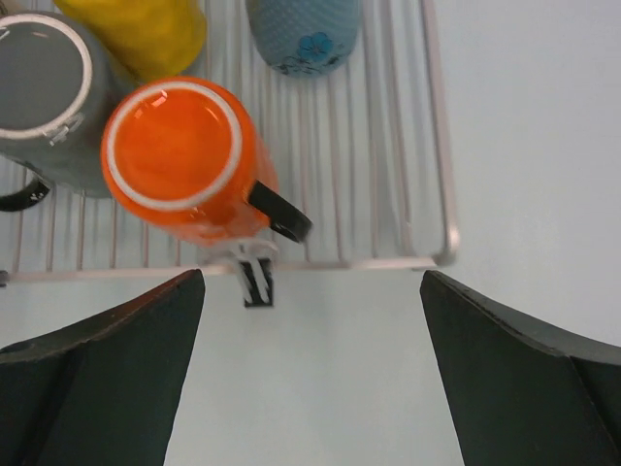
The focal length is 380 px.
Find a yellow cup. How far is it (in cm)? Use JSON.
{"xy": [156, 36], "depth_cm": 25.6}
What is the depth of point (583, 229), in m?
0.32
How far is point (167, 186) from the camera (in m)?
0.20
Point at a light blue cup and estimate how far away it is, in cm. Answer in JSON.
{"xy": [305, 38], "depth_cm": 25.1}
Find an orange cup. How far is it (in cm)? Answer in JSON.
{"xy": [188, 167], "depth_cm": 20.0}
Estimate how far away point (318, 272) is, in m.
0.32
